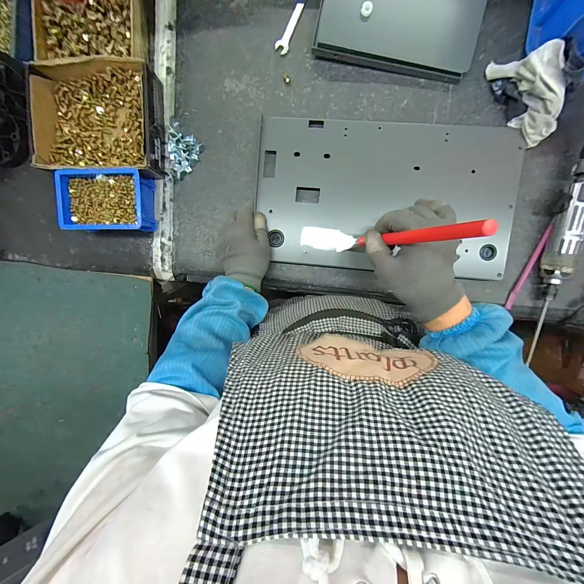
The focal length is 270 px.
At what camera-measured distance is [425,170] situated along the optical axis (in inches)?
17.11

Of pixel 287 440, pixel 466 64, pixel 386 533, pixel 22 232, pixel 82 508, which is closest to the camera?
pixel 386 533

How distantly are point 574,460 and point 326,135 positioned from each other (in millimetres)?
473

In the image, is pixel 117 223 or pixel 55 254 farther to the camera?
pixel 55 254

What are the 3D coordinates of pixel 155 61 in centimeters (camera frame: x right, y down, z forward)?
(-24.4, -41.1, 47.5)

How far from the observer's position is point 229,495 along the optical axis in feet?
0.478

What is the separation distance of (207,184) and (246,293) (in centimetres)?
23.2

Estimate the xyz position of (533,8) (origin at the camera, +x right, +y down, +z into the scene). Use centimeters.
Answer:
(37.8, -44.5, 41.8)

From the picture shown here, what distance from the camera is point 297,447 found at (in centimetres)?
15.9

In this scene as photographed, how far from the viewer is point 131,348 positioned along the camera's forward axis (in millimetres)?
526

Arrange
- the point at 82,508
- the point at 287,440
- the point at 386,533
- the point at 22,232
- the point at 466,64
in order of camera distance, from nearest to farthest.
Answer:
the point at 386,533 < the point at 287,440 < the point at 82,508 < the point at 466,64 < the point at 22,232

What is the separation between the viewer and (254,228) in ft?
1.417

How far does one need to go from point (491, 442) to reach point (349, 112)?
491 mm

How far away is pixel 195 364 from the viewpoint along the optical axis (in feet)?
1.034

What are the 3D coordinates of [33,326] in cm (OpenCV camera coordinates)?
(-50.6, 6.8, 52.1)

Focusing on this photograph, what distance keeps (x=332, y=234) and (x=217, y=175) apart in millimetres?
232

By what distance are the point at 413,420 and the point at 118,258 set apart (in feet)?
1.754

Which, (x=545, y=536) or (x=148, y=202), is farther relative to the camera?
(x=148, y=202)

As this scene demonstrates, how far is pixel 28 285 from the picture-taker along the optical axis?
0.509 metres

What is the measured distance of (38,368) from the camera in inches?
21.09

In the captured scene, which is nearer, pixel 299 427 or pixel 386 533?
pixel 386 533

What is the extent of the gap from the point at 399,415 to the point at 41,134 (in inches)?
26.64

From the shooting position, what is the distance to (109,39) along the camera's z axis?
1.514ft
